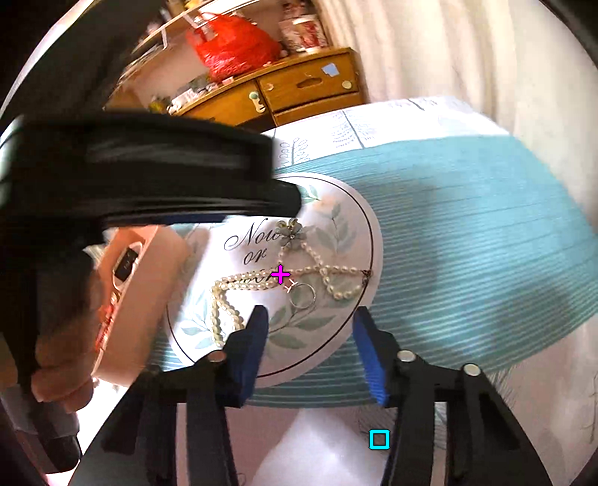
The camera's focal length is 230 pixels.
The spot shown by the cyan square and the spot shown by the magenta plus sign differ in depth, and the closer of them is the spot shown by the cyan square.
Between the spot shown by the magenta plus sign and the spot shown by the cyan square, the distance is 124mm.
